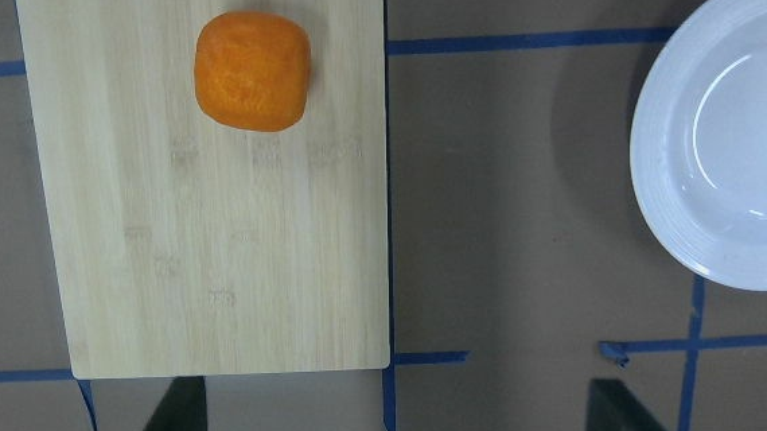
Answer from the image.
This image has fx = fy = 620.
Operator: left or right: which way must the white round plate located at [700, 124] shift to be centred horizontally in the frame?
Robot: left
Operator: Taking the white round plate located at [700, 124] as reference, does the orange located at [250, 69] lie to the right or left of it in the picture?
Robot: left
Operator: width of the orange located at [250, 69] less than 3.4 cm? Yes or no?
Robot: no
